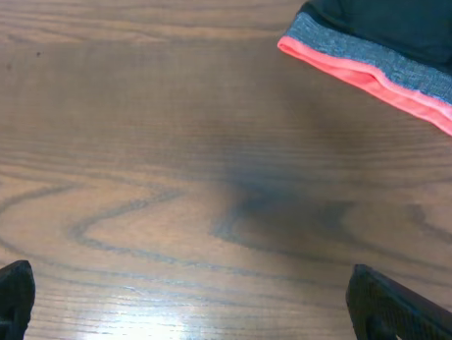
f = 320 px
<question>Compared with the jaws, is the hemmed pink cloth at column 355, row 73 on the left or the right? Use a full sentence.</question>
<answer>With respect to the fingers, the hemmed pink cloth at column 355, row 73 is located on the right.</answer>
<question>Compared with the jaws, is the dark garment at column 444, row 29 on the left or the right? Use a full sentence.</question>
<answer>With respect to the fingers, the dark garment at column 444, row 29 is located on the right.</answer>
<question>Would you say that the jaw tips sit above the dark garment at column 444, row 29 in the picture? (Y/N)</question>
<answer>N.</answer>
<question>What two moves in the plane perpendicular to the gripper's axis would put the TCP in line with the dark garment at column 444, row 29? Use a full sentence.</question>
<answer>In the end effector's frame, pointing the fingers straight at the dark garment at column 444, row 29 calls for a shift of 0.256 m to the right and 0.069 m up.</answer>
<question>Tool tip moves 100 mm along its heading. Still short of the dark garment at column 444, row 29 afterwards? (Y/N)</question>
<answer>Y.</answer>
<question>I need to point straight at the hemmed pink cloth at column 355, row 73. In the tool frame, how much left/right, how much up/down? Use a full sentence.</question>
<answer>In gripper coordinates, pointing the fingers straight at the hemmed pink cloth at column 355, row 73 calls for a shift of 0.167 m to the right and 0.028 m up.</answer>
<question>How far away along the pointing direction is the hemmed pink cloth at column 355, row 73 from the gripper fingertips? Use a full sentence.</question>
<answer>Measured along the approach axis, the fingertips are short of the hemmed pink cloth at column 355, row 73 by 0.264 m.</answer>
